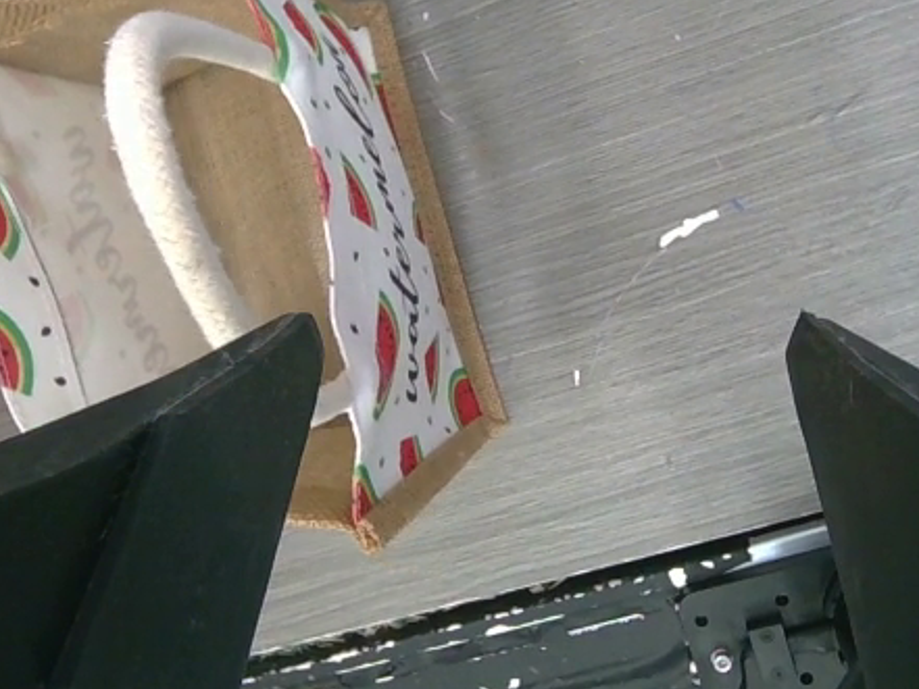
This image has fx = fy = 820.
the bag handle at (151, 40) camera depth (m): 0.172
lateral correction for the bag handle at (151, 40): left
